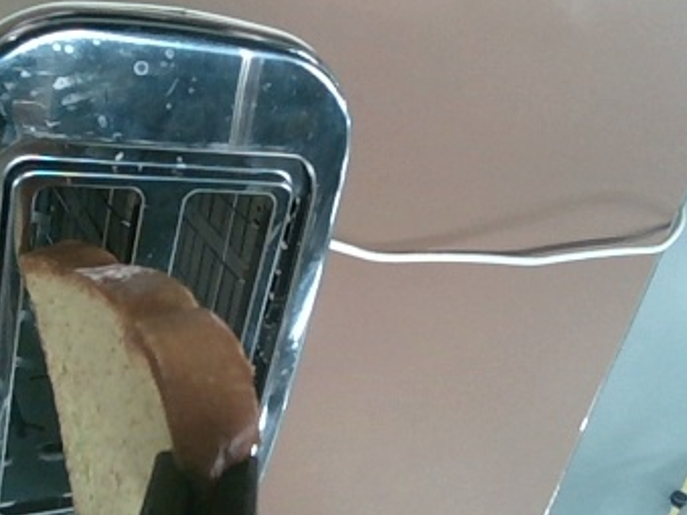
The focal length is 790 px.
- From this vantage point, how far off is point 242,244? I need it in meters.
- 0.300 meters
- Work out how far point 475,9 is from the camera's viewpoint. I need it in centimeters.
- 53.0 centimeters
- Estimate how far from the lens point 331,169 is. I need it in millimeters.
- 297 millimeters
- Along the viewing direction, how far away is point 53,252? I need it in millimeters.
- 209 millimeters
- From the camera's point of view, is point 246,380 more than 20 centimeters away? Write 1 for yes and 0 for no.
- 0
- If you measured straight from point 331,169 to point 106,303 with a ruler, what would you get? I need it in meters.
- 0.145 meters
